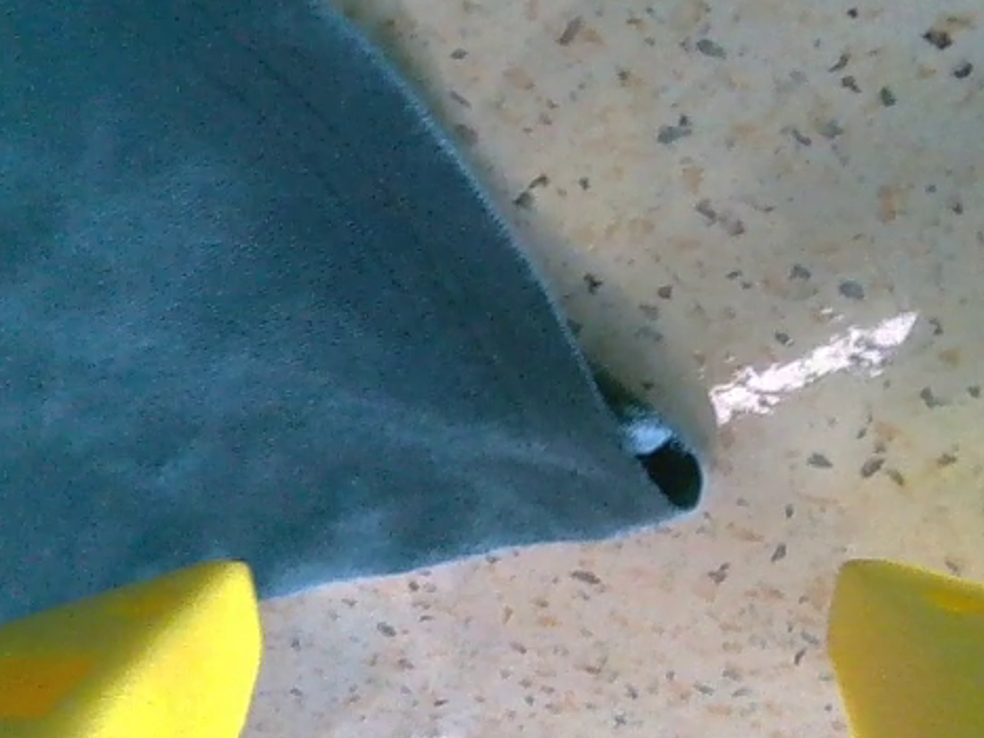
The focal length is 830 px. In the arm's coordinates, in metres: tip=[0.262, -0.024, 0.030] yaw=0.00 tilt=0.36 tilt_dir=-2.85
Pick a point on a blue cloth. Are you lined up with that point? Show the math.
Blue cloth: pixel (192, 298)
Where the gripper would land: (594, 478)
Error right in the picture: about -0.059 m
Error up in the picture: about 0.018 m
Picture right, in the arm's axes = (cos(yaw), sin(yaw)) = (cos(0.00), sin(0.00)) = (1.000, 0.000)
Picture up, in the arm's axes = (-sin(yaw), cos(yaw)) = (0.000, 1.000)
Move = error right * picture right + error up * picture up = -0.059 * (1.000, 0.000) + 0.018 * (0.000, 1.000) = (-0.059, 0.018) m
Goal = tip + move = (0.262, -0.024) + (-0.059, 0.018) = (0.203, -0.006) m
Distance to move = sqrt((-0.059)^2 + 0.018^2) = 0.062 m
Lined up (within 0.02 m)? 0.062 >= 0.02, so no
